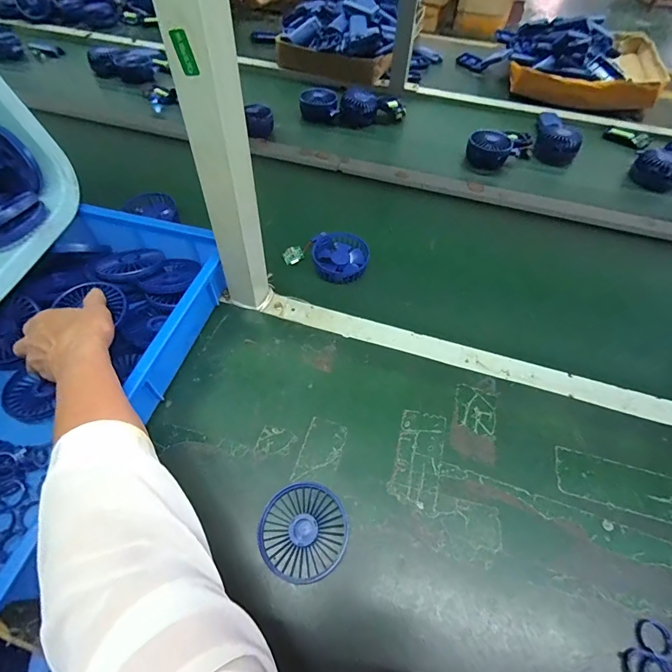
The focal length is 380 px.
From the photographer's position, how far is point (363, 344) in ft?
1.68

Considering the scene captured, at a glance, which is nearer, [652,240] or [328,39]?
[652,240]

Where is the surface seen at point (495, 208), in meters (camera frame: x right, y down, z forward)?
(0.292, -0.235, 0.706)

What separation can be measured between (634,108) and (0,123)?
121.7 centimetres

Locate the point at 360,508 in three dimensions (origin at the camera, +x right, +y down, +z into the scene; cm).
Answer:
(2.5, 17.9, 39.9)

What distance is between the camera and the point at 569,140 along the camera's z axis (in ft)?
2.58

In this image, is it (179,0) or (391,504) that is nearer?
(179,0)

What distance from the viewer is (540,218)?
0.69m

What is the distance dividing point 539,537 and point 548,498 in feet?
0.14

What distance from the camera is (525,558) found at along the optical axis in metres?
0.38

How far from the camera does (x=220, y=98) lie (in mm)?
322

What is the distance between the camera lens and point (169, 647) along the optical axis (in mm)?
176

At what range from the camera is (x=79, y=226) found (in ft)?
1.77

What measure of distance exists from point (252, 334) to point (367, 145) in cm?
60.1

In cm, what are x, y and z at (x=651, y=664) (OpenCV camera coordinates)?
(27.4, 28.6, 33.4)

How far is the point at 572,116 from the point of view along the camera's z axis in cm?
91.0

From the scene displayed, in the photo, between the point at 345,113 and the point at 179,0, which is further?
the point at 345,113

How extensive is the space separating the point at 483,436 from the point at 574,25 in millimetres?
1047

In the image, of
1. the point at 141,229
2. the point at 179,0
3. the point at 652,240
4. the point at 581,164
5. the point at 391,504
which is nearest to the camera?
the point at 179,0

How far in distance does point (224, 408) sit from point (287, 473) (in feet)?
0.36

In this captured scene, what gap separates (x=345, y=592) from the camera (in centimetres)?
36.1

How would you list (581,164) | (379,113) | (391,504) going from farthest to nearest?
(379,113), (581,164), (391,504)

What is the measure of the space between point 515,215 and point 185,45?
600 millimetres
